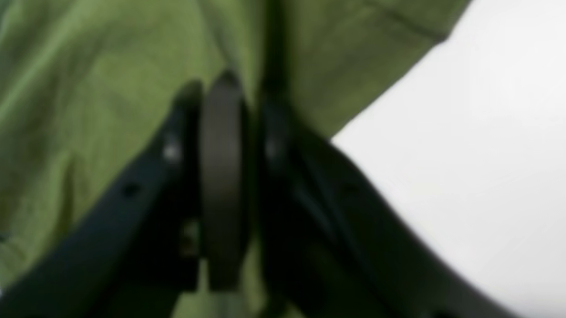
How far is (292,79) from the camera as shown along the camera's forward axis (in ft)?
0.405

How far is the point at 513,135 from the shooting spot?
11.4 centimetres

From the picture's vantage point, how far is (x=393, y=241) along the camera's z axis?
73 mm

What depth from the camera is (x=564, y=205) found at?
0.361ft

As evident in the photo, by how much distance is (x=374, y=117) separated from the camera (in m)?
0.123

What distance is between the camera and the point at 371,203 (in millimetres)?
81

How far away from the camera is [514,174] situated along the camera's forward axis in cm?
11.4
